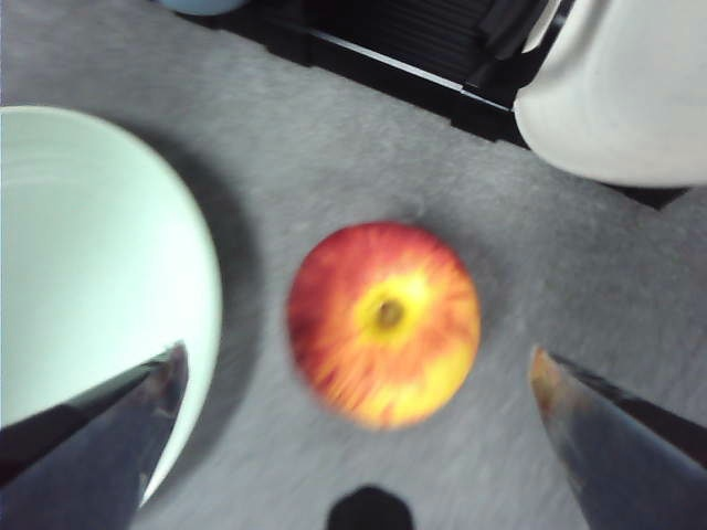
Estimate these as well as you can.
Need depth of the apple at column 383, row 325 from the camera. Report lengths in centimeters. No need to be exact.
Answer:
16 cm
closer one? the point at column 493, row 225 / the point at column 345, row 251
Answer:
the point at column 345, row 251
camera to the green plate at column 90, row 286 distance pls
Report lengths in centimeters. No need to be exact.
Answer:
23 cm
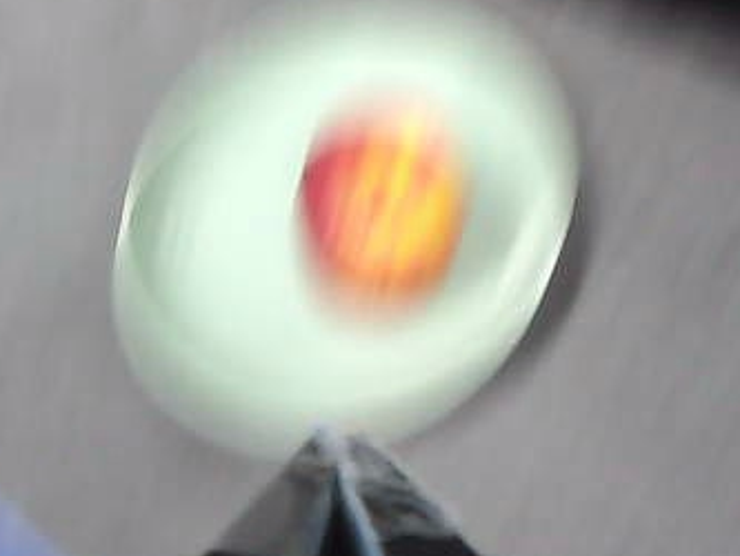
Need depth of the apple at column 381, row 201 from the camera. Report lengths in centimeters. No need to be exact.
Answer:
38 cm
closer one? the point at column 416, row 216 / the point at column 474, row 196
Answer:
the point at column 416, row 216
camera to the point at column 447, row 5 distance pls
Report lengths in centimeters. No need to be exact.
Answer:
52 cm
